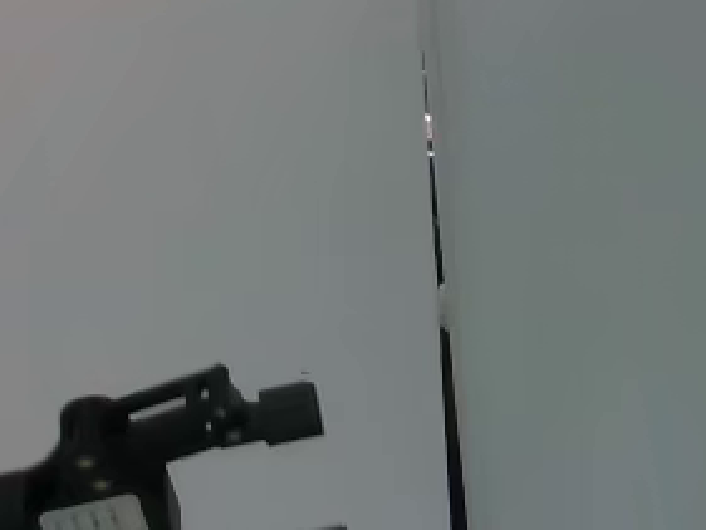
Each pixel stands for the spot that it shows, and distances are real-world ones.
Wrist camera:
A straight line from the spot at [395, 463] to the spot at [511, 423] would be 7.8 centimeters long.
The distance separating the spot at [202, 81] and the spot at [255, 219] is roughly 8.8 centimeters.
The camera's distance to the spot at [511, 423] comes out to 95.2 centimeters.
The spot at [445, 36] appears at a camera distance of 100.1 centimeters.
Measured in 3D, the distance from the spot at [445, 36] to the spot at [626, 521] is 34.0 centimeters.
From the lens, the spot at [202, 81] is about 92.7 centimeters away.
